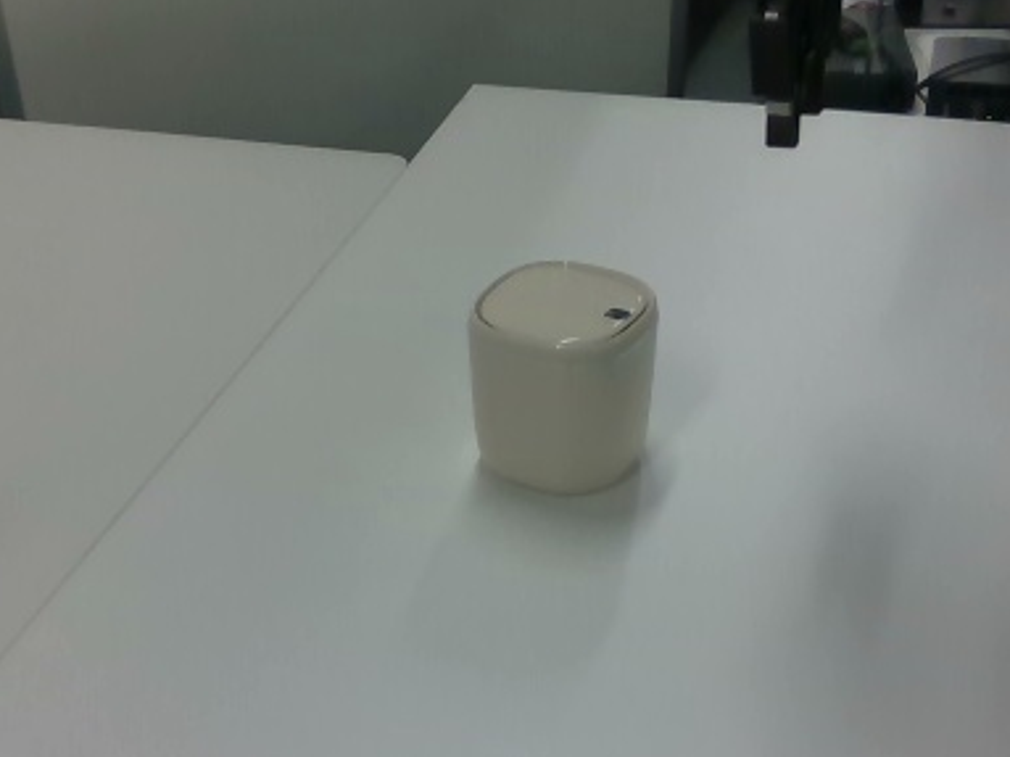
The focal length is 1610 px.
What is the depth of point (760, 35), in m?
1.02
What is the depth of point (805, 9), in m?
1.04
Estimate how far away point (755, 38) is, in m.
1.02
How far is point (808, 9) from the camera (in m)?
1.04
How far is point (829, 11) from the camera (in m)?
1.07
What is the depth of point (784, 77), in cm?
103.2
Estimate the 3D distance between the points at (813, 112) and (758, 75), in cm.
10.9
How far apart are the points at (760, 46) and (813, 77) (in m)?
0.11
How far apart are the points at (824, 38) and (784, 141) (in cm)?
7.9
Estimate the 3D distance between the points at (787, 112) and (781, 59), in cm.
5.1
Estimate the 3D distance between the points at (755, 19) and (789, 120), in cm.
8.5
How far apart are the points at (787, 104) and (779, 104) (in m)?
0.005
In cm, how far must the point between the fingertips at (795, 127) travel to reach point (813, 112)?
2.8
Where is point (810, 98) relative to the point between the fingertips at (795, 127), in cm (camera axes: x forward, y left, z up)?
1.1, -1.4, 2.3
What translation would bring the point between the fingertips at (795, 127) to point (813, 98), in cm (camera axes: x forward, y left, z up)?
1.0, -1.6, 2.3
